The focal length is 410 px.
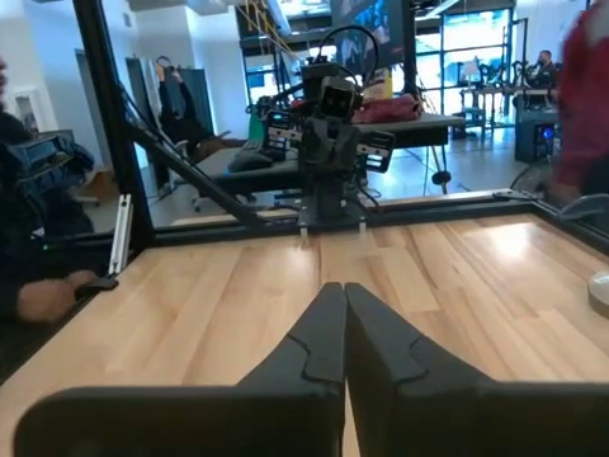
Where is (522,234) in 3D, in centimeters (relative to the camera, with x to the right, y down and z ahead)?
(34.3, 0.9, 64.5)

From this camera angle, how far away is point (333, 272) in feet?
1.926

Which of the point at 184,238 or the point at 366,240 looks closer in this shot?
the point at 366,240

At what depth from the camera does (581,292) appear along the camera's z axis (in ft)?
1.534

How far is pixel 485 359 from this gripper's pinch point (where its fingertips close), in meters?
0.327

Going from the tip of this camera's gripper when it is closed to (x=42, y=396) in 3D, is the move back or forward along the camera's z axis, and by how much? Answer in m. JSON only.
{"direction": "forward", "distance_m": 0.283}

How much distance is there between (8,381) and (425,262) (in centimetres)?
52.1

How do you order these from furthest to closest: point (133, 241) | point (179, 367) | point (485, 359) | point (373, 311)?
point (133, 241), point (179, 367), point (485, 359), point (373, 311)

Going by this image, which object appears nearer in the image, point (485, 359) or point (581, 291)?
point (485, 359)

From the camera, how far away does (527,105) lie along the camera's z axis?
4.488 meters

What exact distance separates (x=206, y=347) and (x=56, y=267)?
51.3 centimetres

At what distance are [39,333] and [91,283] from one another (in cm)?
12.0

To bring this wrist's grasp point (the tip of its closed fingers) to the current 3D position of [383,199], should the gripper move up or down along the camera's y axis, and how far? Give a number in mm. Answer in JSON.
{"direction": "up", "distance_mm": 78}

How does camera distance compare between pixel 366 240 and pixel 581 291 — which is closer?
pixel 581 291

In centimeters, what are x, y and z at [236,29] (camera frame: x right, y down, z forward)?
(-72.8, -212.8, 440.2)

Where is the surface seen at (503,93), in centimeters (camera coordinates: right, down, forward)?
(219.8, -149.6, 453.4)

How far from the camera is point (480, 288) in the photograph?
501 millimetres

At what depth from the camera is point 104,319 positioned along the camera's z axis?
20.75 inches

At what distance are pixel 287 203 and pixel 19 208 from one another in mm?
514

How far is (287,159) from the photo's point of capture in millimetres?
1110

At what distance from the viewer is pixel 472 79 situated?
4.537 m

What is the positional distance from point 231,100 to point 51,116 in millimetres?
1892

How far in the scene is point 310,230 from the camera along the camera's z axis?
29.35 inches

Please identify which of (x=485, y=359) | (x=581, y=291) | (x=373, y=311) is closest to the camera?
(x=373, y=311)

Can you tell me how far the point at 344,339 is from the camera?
7.4 centimetres

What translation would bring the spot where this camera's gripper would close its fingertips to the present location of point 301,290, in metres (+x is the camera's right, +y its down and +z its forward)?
(-0.015, 0.063, 0.438)

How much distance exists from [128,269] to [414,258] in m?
0.459
